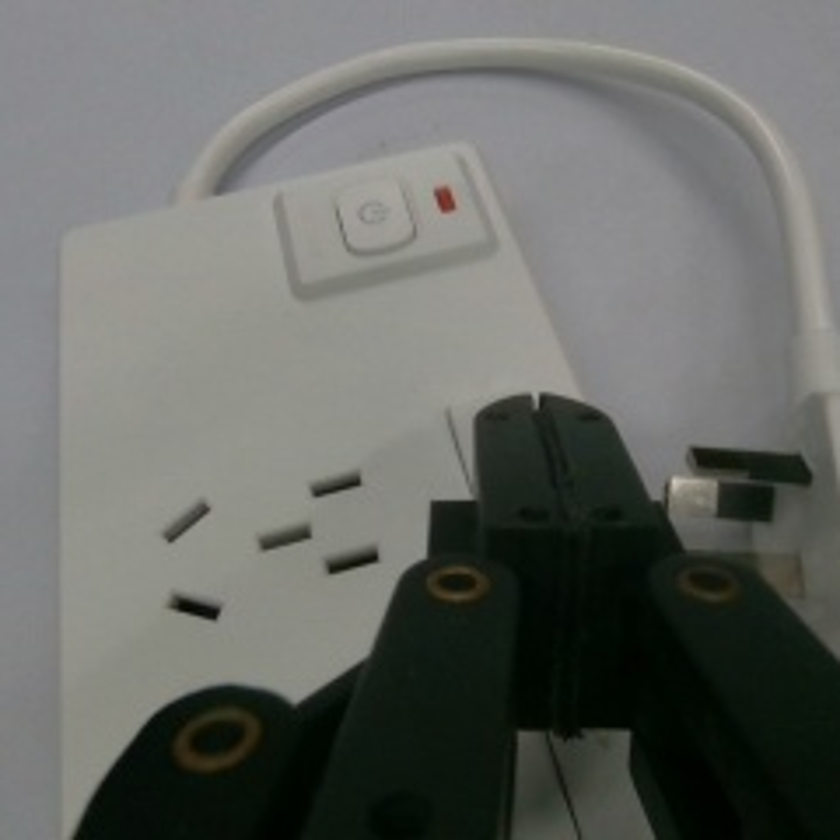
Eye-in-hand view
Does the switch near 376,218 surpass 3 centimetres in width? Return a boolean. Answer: False
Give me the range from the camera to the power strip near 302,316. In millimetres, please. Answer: ~135 millimetres.
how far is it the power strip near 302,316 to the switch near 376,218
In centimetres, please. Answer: ~2.4 centimetres.
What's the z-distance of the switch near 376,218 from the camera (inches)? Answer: ~5.6 inches.
